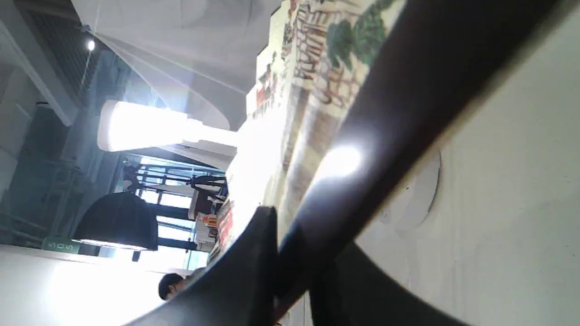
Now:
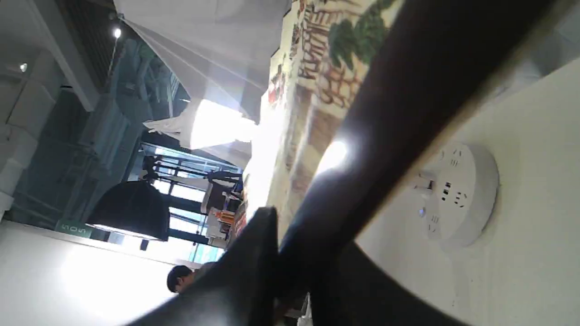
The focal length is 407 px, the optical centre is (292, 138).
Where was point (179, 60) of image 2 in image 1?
[151, 68]
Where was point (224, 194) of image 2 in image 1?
[209, 198]
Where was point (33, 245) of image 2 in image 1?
[21, 265]
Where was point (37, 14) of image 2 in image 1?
[6, 32]
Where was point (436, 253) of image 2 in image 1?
[393, 236]
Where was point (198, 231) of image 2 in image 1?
[190, 238]
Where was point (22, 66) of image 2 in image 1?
out of view
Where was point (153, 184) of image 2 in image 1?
[138, 194]
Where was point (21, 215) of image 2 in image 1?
[7, 236]
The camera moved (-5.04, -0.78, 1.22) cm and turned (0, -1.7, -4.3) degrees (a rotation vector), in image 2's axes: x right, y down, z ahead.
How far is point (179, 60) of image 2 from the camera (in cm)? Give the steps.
In image 1: (151, 68)
Lens distortion: small
Corrected for the turn = (151, 68) rotated by (0, 1.7, 4.3) degrees = (170, 59)
Parallax in x = 170 − 179 = -9 px, too small to triangulate
Depth by eye ≈ 219.0 cm
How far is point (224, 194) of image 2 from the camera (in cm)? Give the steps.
In image 1: (209, 198)
Lens distortion: small
Corrected for the turn = (209, 198) rotated by (0, 1.7, 4.3) degrees = (217, 192)
Parallax in x = 217 − 224 = -7 px, too small to triangulate
Depth by eye ≈ 349.4 cm
